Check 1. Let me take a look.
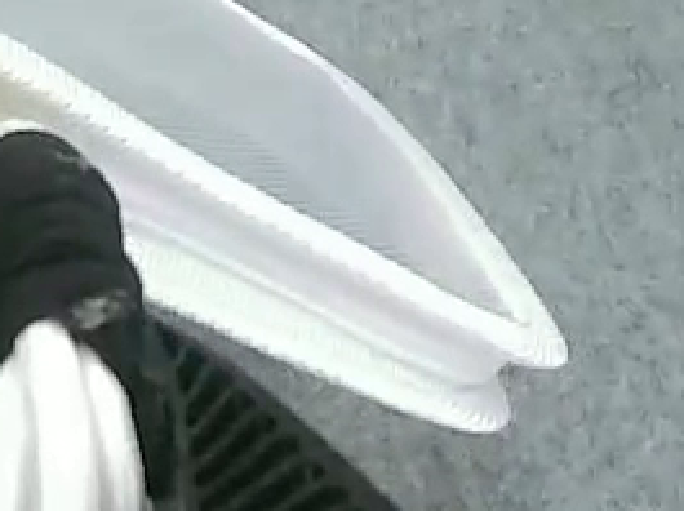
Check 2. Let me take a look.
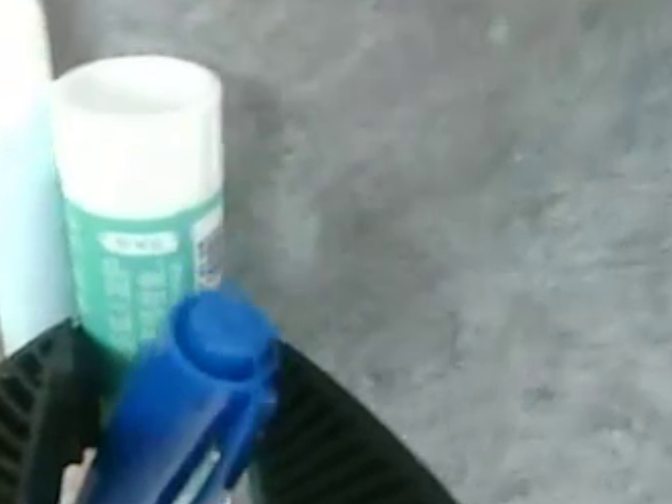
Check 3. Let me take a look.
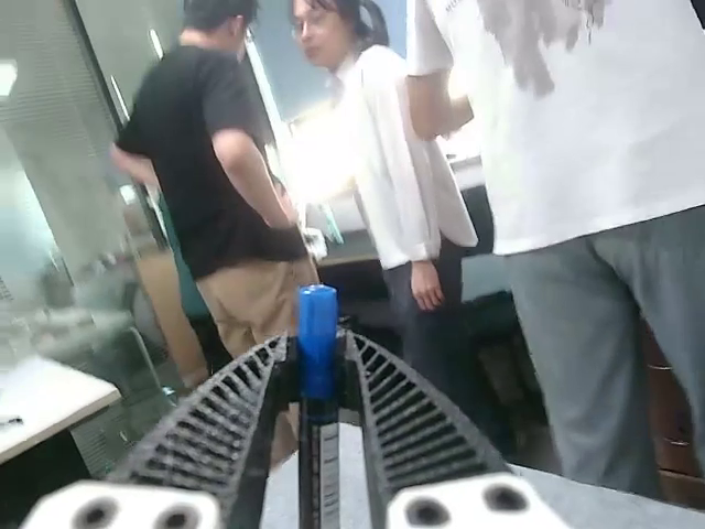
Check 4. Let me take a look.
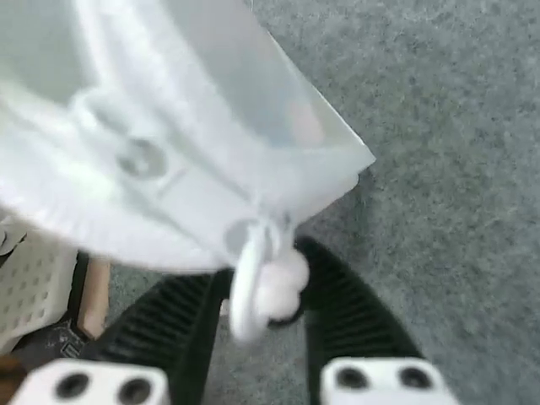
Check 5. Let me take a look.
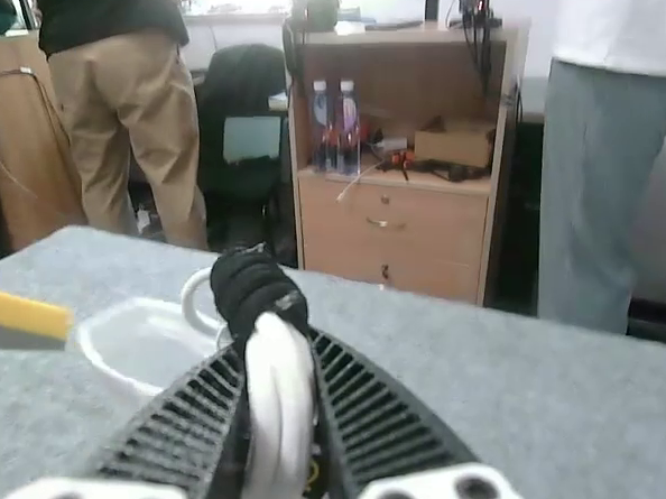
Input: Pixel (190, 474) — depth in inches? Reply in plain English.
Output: Measured from the camera, pixel (190, 474) is 3.2 in away.
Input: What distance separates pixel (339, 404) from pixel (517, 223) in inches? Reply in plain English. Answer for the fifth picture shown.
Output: Between pixel (339, 404) and pixel (517, 223), the distance is 59.7 in.
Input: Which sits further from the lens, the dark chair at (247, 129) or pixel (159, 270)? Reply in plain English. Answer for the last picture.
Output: Of pixel (159, 270) and the dark chair at (247, 129), the more remote from the camera is the dark chair at (247, 129).
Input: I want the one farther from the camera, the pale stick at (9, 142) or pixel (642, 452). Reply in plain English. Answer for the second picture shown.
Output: Between pixel (642, 452) and the pale stick at (9, 142), the one that lies farther from the camera is pixel (642, 452).
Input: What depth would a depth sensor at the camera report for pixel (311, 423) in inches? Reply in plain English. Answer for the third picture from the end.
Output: The scene depth at pixel (311, 423) is 5.1 in.
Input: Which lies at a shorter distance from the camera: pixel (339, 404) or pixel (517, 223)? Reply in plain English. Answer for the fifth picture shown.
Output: Of pixel (339, 404) and pixel (517, 223), the lower depth value goes to pixel (339, 404).
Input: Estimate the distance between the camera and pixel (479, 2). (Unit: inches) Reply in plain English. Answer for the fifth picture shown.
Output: The distance from the camera to pixel (479, 2) is 46.8 in.
